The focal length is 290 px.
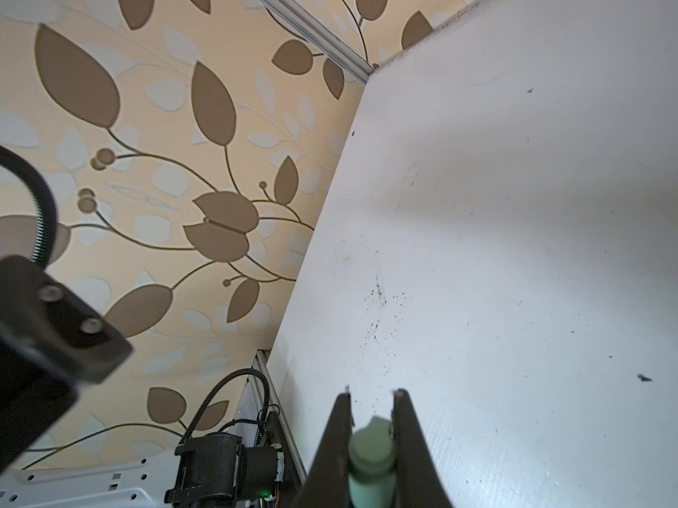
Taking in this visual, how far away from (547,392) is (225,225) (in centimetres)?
67.9

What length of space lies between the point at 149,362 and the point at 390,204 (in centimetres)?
64.1

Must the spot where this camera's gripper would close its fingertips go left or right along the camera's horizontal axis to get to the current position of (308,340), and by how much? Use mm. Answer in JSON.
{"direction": "left", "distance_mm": 63}

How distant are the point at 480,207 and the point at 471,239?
0.111ft

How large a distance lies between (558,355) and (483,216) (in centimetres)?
14.0

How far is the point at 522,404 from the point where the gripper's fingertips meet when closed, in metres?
0.182

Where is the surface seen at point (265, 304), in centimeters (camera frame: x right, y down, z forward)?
(-19.1, 12.4, 78.6)

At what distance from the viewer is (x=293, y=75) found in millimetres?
706

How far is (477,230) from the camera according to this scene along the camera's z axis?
28.7 cm

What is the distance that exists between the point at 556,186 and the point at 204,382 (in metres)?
0.821

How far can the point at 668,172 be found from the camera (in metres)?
0.168

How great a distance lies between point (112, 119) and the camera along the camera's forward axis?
1.921 ft

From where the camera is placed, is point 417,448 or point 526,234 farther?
point 526,234

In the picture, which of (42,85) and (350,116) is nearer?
(42,85)

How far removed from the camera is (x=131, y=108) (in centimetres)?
59.4

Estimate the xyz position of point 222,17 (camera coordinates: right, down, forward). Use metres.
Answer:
(-0.245, -0.471, 0.626)

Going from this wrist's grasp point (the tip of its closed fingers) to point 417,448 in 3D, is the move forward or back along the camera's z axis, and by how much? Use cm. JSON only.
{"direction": "back", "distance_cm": 2.6}

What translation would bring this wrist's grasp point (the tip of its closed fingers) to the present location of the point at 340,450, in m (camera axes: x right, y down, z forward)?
(-0.010, -0.003, -0.023)

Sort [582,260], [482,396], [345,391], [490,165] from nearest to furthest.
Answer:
[582,260], [482,396], [490,165], [345,391]

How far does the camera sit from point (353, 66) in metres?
0.726

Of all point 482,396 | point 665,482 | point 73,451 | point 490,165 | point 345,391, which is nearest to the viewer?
point 665,482

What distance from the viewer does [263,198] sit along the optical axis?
0.731 meters

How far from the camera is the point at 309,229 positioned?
0.799m

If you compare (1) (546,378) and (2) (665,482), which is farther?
(1) (546,378)

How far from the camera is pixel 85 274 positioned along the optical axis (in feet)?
2.017

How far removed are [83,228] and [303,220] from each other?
44.1cm

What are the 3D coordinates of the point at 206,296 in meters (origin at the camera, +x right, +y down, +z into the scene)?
(-0.312, 0.094, 0.719)
